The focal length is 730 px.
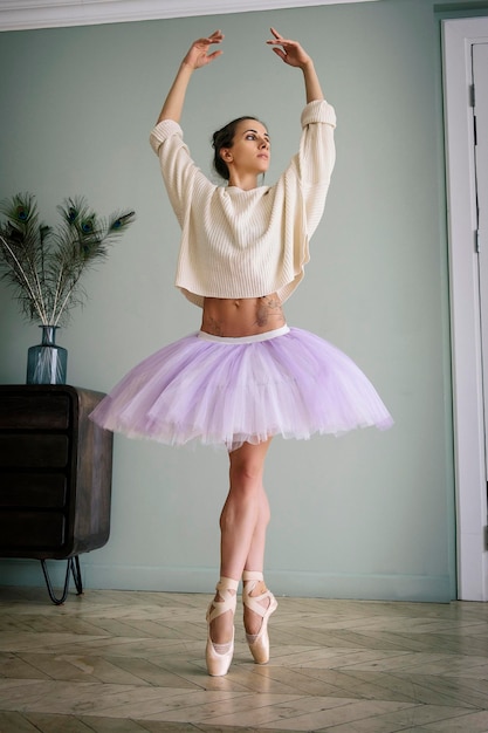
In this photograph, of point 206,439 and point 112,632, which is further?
point 112,632

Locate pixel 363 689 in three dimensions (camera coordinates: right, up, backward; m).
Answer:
(0.27, -0.72, -1.64)

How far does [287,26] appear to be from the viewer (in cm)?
345

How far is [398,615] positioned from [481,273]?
4.91 feet

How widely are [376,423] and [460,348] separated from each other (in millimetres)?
1454

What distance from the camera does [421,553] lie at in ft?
9.96

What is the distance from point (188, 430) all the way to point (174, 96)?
95 cm

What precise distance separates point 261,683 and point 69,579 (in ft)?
5.59

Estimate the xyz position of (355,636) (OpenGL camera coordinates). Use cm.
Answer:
(35, -84, -226)

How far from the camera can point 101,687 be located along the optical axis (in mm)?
1631

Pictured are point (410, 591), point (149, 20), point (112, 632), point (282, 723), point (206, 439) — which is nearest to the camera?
point (282, 723)

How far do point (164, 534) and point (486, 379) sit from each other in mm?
1557

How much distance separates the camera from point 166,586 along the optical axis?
316 centimetres

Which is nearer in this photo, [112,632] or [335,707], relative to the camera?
[335,707]

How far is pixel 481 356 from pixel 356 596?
115 centimetres

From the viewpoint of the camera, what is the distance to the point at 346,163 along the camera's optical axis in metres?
3.31

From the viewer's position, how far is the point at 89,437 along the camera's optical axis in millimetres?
2973

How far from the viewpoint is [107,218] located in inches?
136

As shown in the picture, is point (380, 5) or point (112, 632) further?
point (380, 5)

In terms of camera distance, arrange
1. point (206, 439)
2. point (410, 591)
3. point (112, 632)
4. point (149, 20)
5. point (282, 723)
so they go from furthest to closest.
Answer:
point (149, 20) → point (410, 591) → point (112, 632) → point (206, 439) → point (282, 723)

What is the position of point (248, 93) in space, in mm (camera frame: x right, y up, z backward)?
(22, 1285, -3426)

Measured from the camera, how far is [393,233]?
3242 mm

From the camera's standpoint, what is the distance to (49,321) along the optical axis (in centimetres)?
326
